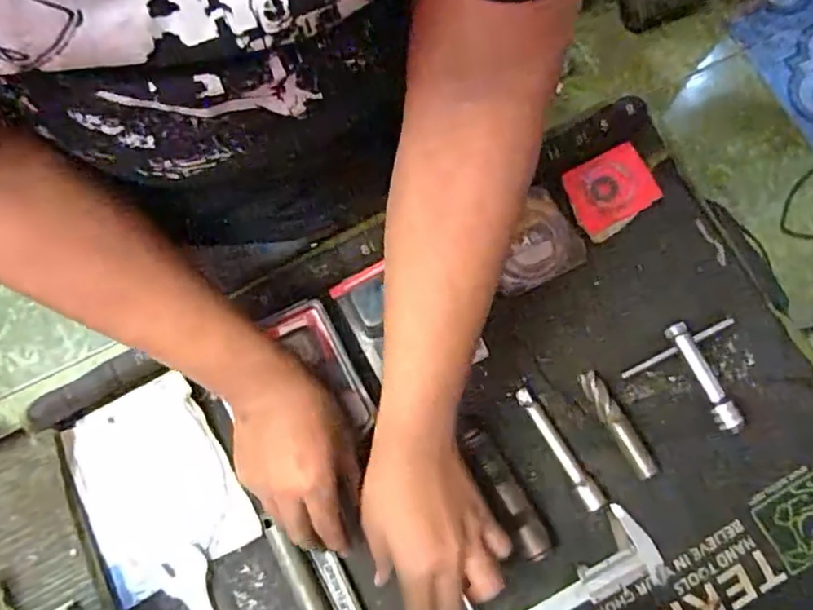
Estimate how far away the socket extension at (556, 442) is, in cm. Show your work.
Opposite edges: (519, 388), (601, 511)
Actual span across the view ≈ 13.2 cm
Span in pixels = √((601 - 519)² + (511 - 388)²) = 148 px
Focal length ≈ 620 px
Distance from the camera = focal length × actual span / span in pixels = 620 × 13.2 / 148 = 55.3 cm
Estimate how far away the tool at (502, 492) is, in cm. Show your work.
Opposite edges: (465, 428), (544, 558)
Actual span across the view ≈ 13.3 cm
Span in pixels = √((544 - 465)² + (558 - 428)²) = 152 px
Distance from the camera = focal length × actual span / span in pixels = 620 × 13.3 / 152 = 54.2 cm
